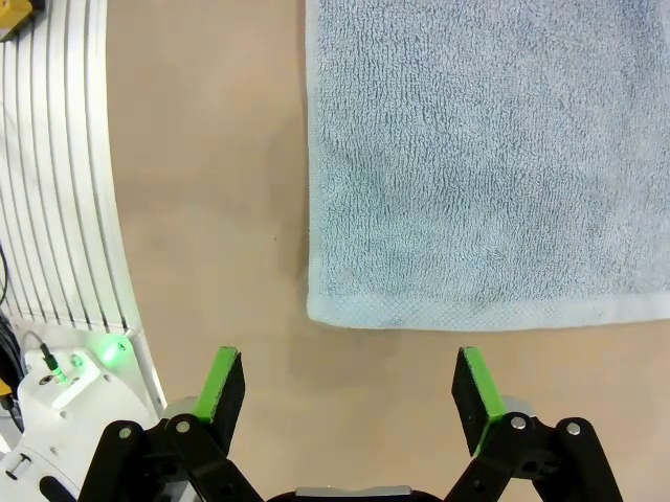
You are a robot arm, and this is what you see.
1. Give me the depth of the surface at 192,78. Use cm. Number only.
14.4
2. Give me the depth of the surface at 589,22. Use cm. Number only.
11.5
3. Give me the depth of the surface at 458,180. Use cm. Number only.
14.9
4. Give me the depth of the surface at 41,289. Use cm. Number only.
36.8
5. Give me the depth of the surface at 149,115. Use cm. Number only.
15.1
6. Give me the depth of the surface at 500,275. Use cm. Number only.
16.2
